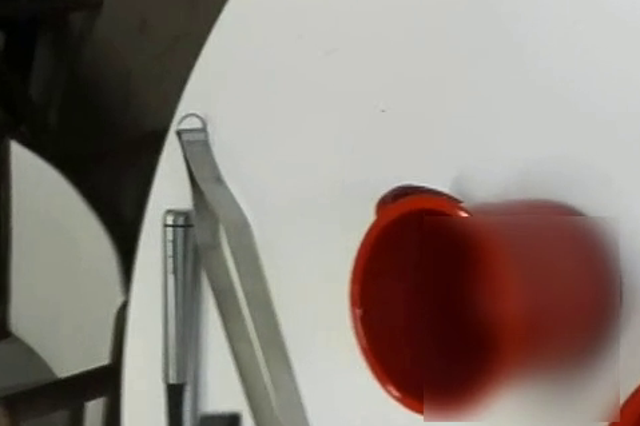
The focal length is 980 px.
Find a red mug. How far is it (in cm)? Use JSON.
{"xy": [516, 311], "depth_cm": 38.3}
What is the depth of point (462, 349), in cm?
46.2
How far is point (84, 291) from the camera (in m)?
1.628
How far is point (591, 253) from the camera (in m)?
0.420
